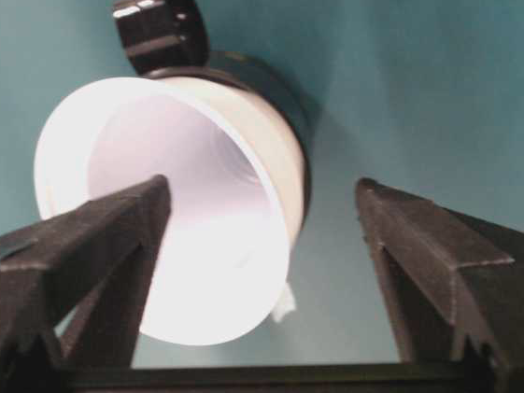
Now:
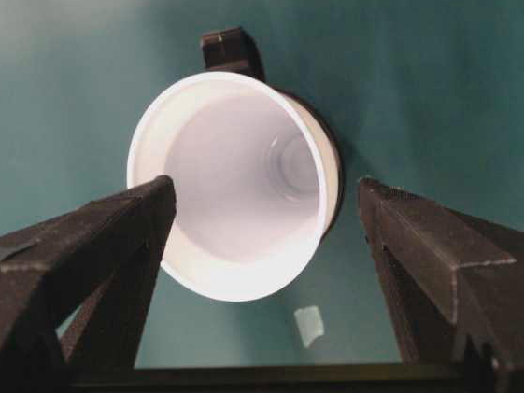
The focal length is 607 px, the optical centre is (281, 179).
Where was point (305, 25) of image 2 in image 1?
out of view
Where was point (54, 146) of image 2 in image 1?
out of view
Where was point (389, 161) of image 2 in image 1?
[364, 120]
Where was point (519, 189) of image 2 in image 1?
[515, 147]
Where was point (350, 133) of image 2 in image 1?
[316, 90]
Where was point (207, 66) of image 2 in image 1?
[126, 45]
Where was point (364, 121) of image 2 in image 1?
[333, 75]
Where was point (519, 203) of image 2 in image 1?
[514, 163]
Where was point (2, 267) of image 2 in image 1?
on the gripper
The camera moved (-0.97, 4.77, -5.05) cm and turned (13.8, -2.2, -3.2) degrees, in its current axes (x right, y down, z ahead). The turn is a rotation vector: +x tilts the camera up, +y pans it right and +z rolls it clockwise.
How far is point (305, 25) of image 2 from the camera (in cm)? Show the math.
In image 1: out of view, so can't triangulate
Depth by eye ~ 30.0 cm
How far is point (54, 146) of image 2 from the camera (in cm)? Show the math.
In image 1: out of view, so can't triangulate
Depth by eye ~ 32.0 cm
